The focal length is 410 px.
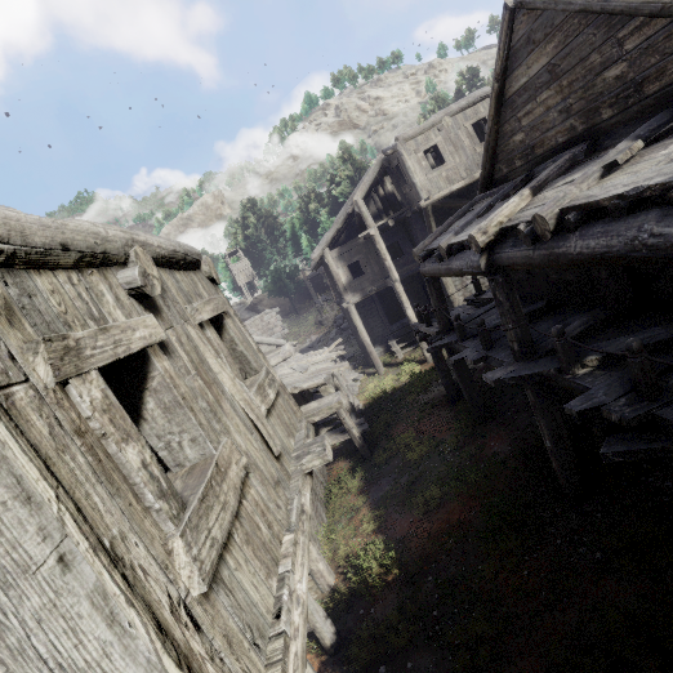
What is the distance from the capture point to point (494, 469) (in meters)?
10.8

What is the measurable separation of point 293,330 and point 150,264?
1616 inches

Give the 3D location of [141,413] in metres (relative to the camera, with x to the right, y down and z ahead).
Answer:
(-1.41, 0.55, 2.93)

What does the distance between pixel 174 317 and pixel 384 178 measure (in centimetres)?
2101

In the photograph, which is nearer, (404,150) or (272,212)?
(404,150)

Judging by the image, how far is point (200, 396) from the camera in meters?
3.28

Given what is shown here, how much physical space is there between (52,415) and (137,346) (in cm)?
91

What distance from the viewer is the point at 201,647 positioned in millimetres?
1920

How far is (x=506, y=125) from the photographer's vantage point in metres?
9.66

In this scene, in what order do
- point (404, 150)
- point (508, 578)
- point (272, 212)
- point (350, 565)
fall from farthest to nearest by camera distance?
point (272, 212), point (404, 150), point (350, 565), point (508, 578)

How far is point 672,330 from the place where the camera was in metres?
6.26

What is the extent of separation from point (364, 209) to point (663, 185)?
16.9 metres

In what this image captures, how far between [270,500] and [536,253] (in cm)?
533

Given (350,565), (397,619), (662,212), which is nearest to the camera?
(662,212)

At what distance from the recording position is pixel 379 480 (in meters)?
14.6

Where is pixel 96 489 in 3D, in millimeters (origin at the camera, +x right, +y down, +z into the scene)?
(-1065, 674, 1797)

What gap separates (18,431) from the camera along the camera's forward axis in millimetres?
1538

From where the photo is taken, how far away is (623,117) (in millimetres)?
6767

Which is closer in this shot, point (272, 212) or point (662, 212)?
point (662, 212)

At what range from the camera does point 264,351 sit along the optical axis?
980 inches

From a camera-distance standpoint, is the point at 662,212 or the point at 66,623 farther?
the point at 662,212

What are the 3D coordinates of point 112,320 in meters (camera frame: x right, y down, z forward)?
(-1.50, -0.11, 2.72)

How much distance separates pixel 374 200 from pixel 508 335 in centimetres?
2094
